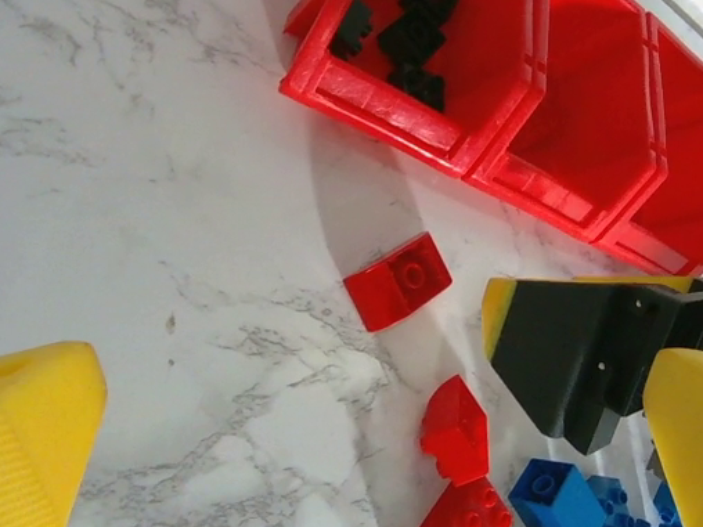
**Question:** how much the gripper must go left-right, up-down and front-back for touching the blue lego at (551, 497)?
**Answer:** 3.9 in to the right, 8.5 in down and 4.5 in forward

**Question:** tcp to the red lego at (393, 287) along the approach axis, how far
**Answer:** approximately 6.1 in

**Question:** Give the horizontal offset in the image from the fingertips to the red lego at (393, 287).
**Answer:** 0.4 in to the right

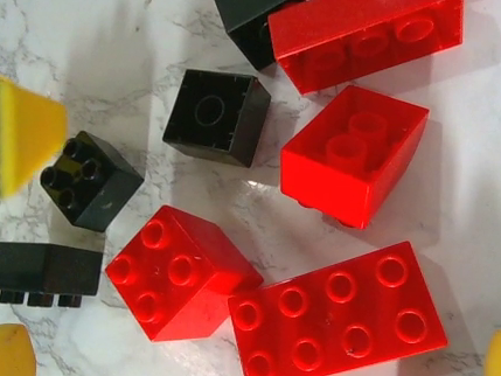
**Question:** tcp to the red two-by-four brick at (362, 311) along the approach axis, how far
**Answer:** approximately 1.5 in

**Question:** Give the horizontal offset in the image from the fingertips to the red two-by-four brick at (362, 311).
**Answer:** 1.2 in to the right

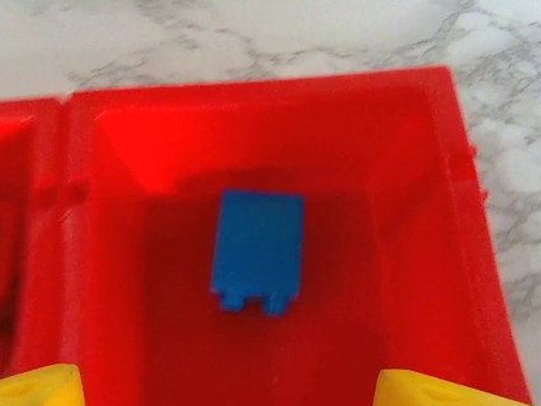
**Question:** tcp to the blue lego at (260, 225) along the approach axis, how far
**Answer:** approximately 3.7 in

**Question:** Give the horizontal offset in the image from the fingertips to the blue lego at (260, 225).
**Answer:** 0.4 in to the right

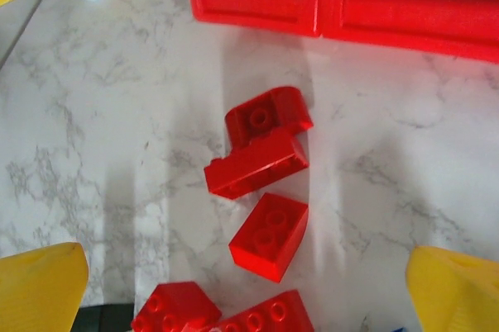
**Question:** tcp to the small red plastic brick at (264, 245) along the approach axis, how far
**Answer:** approximately 3.0 in

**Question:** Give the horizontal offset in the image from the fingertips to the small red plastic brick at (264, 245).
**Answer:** 0.4 in to the right

